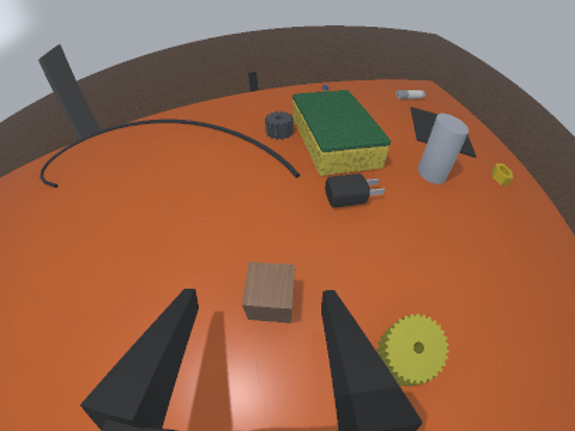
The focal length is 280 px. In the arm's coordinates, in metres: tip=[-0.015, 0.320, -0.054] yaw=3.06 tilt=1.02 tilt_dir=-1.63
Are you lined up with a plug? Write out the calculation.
Plug: pixel (350, 190)
Where the gripper would land, going straight down: (259, 304)
Error right in the picture ≈ 0.072 m
Error up in the picture ≈ 0.102 m
Picture right, in the arm's axes = (cos(yaw), sin(yaw)) = (cos(3.06), sin(3.06)) = (-0.997, 0.082)
Picture up, in the arm's axes = (-sin(yaw), cos(yaw)) = (-0.082, -0.997)
Move = error right * picture right + error up * picture up = 0.072 * (-0.997, 0.082) + 0.102 * (-0.082, -0.997) = (-0.080, -0.096) m
New position = tip + move = (-0.015, 0.320) + (-0.080, -0.096) = (-0.095, 0.224) m
Distance to move = sqrt((-0.080)^2 + (-0.096)^2) = 0.125 m
Lined up (within 0.02 m)? 0.125 >= 0.02, so no
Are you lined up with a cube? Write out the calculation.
Cube: pixel (269, 292)
Where the gripper would land, going straight down: (259, 304)
Error right in the picture ≈ 0.005 m
Error up in the picture ≈ 0.008 m
Picture right, in the arm's axes = (cos(yaw), sin(yaw)) = (cos(3.06), sin(3.06)) = (-0.997, 0.082)
Picture up, in the arm's axes = (-sin(yaw), cos(yaw)) = (-0.082, -0.997)
Move = error right * picture right + error up * picture up = 0.005 * (-0.997, 0.082) + 0.008 * (-0.082, -0.997) = (-0.006, -0.008) m
New position = tip + move = (-0.015, 0.320) + (-0.006, -0.008) = (-0.021, 0.312) m
Distance to move = sqrt((-0.006)^2 + (-0.008)^2) = 0.010 m
Lined up (within 0.02 m)? 0.010 < 0.02, so yes
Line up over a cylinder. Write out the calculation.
Cylinder: pixel (443, 148)
Where the gripper would land, going straight down: (259, 304)
Error right in the picture ≈ 0.171 m
Error up in the picture ≈ 0.137 m
Picture right, in the arm's axes = (cos(yaw), sin(yaw)) = (cos(3.06), sin(3.06)) = (-0.997, 0.082)
Picture up, in the arm's axes = (-sin(yaw), cos(yaw)) = (-0.082, -0.997)
Move = error right * picture right + error up * picture up = 0.171 * (-0.997, 0.082) + 0.137 * (-0.082, -0.997) = (-0.182, -0.123) m
New position = tip + move = (-0.015, 0.320) + (-0.182, -0.123) = (-0.197, 0.197) m
Distance to move = sqrt((-0.182)^2 + (-0.123)^2) = 0.220 m
Lined up before the move (within 0.02 m)? 0.220 >= 0.02, so no
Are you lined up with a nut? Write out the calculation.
Nut: pixel (501, 176)
Where the gripper would land, going straight down: (259, 304)
Error right in the picture ≈ 0.281 m
Error up in the picture ≈ 0.143 m
Picture right, in the arm's axes = (cos(yaw), sin(yaw)) = (cos(3.06), sin(3.06)) = (-0.997, 0.082)
Picture up, in the arm's axes = (-sin(yaw), cos(yaw)) = (-0.082, -0.997)
Move = error right * picture right + error up * picture up = 0.281 * (-0.997, 0.082) + 0.143 * (-0.082, -0.997) = (-0.292, -0.120) m
New position = tip + move = (-0.015, 0.320) + (-0.292, -0.120) = (-0.307, 0.200) m
Distance to move = sqrt((-0.292)^2 + (-0.120)^2) = 0.316 m
Lined up (within 0.02 m)? 0.316 >= 0.02, so no
